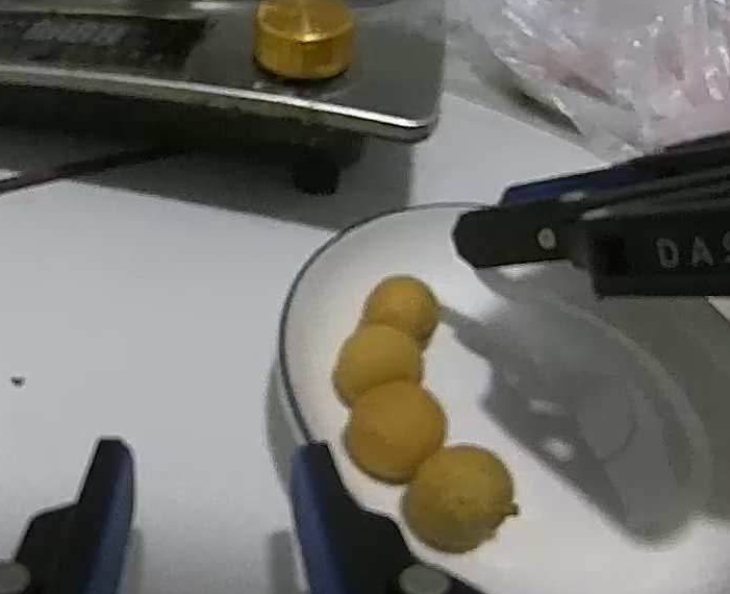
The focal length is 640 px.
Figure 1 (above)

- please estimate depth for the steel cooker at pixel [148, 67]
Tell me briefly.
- Its depth is about 23.8 cm.
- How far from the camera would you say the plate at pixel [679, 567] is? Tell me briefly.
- Looks like 16.1 cm.
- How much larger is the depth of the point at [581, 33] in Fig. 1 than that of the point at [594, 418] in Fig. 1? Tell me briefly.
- The point at [581, 33] in Fig. 1 sits 19.8 cm further back.
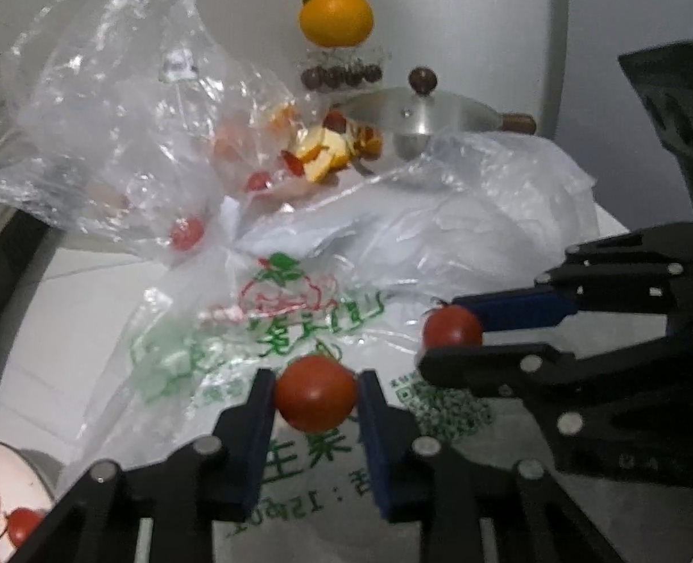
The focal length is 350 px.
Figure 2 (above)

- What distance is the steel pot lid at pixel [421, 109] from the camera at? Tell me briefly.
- Estimated at 29.8 cm.
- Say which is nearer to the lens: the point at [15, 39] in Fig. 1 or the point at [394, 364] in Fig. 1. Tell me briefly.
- The point at [394, 364] in Fig. 1, it seems.
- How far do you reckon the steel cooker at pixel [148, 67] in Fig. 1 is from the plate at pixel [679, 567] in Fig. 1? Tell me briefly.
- Looks like 26.2 cm.
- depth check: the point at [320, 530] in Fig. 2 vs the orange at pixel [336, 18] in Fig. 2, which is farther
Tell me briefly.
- Probably the orange at pixel [336, 18] in Fig. 2.
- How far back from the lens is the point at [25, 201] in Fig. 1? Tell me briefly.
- Around 26.2 cm.
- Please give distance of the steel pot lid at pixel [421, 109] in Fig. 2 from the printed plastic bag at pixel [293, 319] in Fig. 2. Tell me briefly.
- It comes to 23.2 cm.
